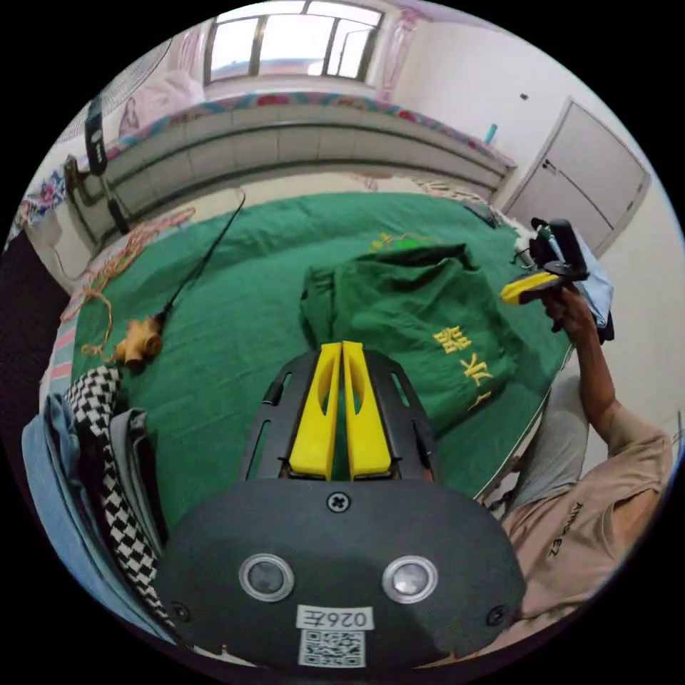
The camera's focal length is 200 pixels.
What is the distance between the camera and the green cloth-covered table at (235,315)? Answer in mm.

330 millimetres

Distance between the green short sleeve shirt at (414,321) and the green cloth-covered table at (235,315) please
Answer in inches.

12.5 inches

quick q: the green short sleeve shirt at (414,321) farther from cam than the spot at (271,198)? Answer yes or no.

no

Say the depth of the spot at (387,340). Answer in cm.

30.9 centimetres

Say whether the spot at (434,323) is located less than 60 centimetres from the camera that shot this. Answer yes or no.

yes

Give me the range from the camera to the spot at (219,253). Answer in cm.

37.3 centimetres

